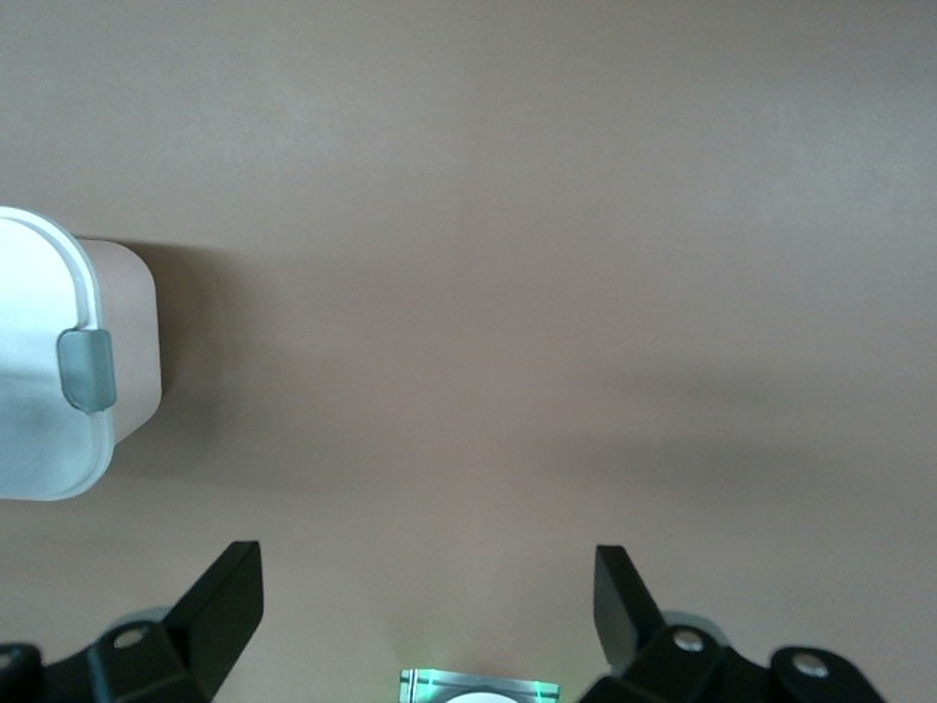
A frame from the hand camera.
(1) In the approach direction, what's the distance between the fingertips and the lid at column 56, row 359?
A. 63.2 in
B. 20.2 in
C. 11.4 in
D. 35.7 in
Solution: C
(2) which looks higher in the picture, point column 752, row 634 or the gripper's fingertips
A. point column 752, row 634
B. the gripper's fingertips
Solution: B
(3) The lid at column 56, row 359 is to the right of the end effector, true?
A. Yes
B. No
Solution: B
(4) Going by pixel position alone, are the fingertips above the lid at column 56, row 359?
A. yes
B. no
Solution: B
